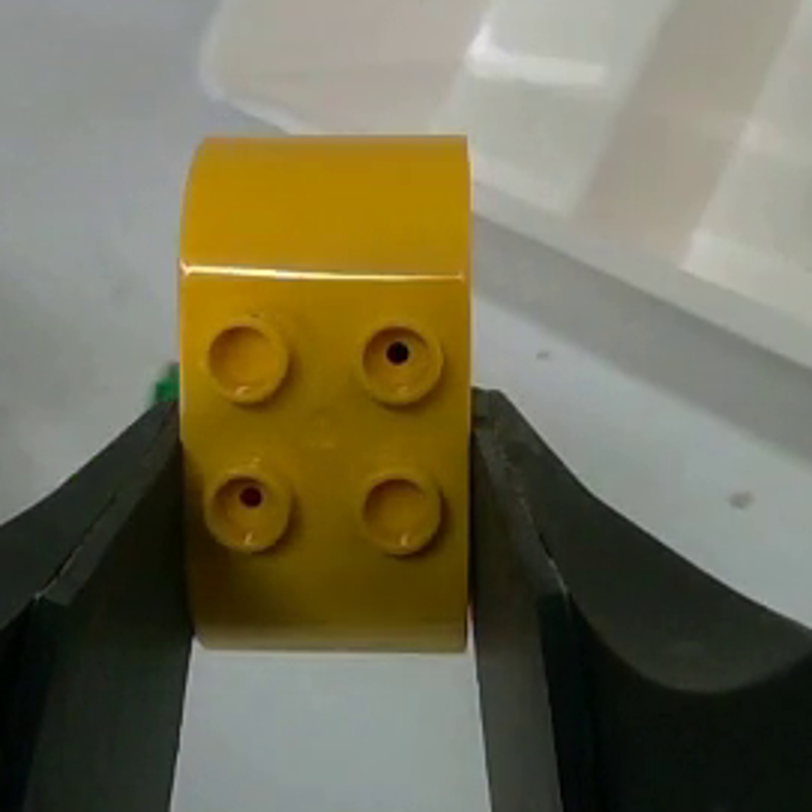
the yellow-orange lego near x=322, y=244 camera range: 12.8 cm
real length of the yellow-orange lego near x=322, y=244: 5.7 cm
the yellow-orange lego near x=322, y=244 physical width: 3.1 cm
